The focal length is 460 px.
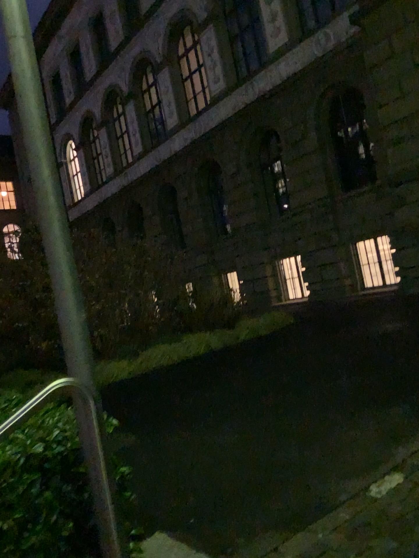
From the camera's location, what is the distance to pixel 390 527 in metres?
2.01

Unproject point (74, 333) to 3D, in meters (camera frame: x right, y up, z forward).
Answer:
(-0.56, -0.25, 1.93)

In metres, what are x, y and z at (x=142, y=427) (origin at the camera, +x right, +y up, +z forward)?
(-0.67, -1.55, 4.67)

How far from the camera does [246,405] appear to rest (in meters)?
4.62

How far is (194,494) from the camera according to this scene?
2.76 metres

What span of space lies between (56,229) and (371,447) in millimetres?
2319

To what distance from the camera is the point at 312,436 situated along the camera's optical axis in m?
3.36

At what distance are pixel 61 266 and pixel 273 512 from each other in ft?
5.26

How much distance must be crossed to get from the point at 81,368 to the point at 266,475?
1634 millimetres

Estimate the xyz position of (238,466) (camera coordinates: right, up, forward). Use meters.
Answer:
(0.19, -1.28, 3.08)

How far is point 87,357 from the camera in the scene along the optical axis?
1.84m

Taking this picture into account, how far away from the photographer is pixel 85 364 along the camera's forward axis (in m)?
1.78

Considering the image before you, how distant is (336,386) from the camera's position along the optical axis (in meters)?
4.56

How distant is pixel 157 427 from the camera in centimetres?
455

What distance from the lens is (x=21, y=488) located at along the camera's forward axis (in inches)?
81.5
